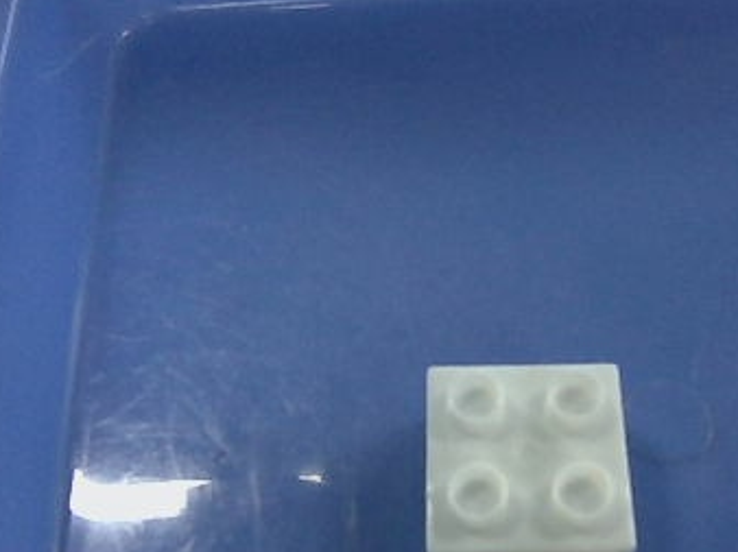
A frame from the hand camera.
<question>Distance of the point at (691, 162) from camera < 10 centimetres? (yes/no)</question>
<answer>No.</answer>
<question>If I'm looking through this camera, how far away is the point at (653, 81)? Round it.</question>
<answer>Depth: 22 centimetres.</answer>
<question>which one closer to camera, the point at (269, 140) or the point at (405, 363)?</question>
<answer>I'd say the point at (405, 363).</answer>
<question>What's the z-distance of the point at (317, 153) from the camera? Round it.</question>
<answer>22 centimetres from the camera.</answer>
<question>I want to know how far the point at (638, 487) is from the camera. Round it.</question>
<answer>I'd say 17 centimetres.</answer>
<question>Depth estimate for the point at (389, 94), please. Round it.</question>
<answer>About 23 centimetres from the camera.</answer>
<question>Between the point at (389, 94) and the point at (269, 140), what's the distance? Round it.</question>
<answer>About 3 centimetres, straight-line.</answer>
